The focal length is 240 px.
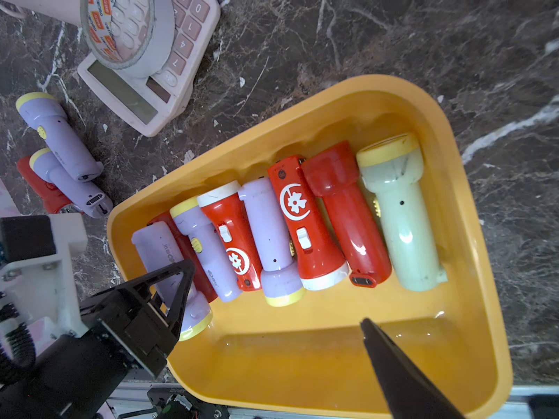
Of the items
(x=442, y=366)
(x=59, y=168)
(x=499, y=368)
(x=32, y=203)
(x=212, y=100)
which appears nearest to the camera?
(x=499, y=368)

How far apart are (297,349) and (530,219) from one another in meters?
0.249

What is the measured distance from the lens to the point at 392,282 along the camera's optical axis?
227mm

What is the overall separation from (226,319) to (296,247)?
16.7cm

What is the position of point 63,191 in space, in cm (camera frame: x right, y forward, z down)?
(-32.0, 35.6, -2.5)

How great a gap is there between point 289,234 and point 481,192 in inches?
6.84

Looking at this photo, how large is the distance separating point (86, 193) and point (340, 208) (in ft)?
1.224

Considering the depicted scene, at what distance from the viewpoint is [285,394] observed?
0.242m

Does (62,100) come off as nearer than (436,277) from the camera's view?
No

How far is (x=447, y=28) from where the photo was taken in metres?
0.195

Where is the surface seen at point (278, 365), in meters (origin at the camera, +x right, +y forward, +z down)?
(-0.001, 0.273, 0.169)

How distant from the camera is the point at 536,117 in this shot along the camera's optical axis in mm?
181

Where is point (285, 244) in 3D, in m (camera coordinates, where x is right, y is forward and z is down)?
(0.007, 0.240, 0.034)

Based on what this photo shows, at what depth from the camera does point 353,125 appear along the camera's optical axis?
207 millimetres

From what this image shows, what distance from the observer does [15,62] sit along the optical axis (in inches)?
16.00

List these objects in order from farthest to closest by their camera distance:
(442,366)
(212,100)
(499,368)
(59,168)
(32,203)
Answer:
(32,203) → (59,168) → (212,100) → (442,366) → (499,368)

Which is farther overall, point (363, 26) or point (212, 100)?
point (212, 100)

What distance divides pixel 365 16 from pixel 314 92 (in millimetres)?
75

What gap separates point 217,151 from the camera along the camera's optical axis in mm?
210

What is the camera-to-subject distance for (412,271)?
188 mm

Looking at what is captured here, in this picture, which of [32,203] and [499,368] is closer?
[499,368]

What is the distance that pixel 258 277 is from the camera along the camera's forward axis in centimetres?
25.8

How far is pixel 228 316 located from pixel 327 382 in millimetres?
149
